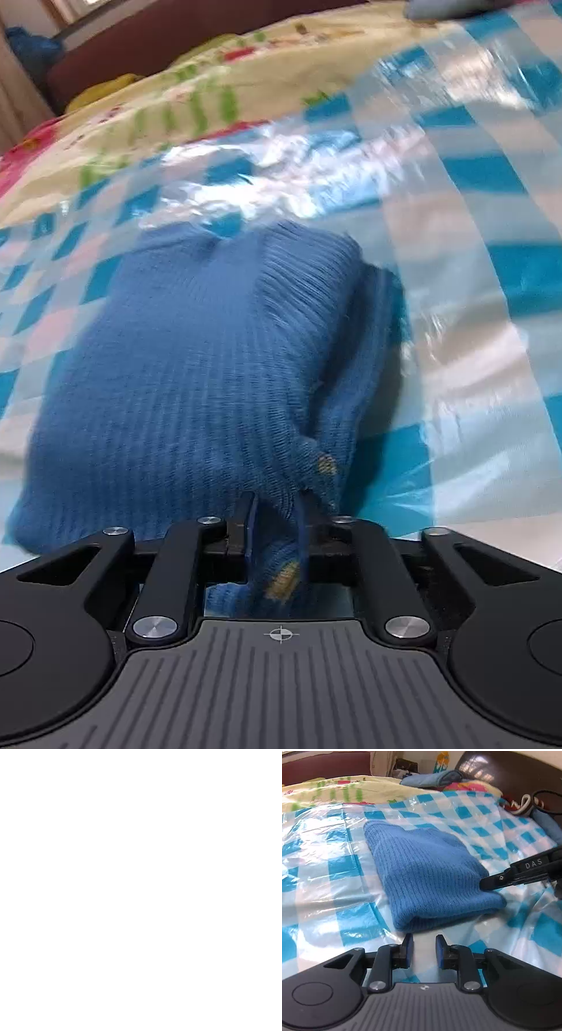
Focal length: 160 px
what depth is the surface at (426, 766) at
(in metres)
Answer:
It's about 1.567 m away.
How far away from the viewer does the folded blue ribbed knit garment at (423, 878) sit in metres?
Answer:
Close to 0.178 m.
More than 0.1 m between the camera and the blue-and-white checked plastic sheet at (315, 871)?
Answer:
yep
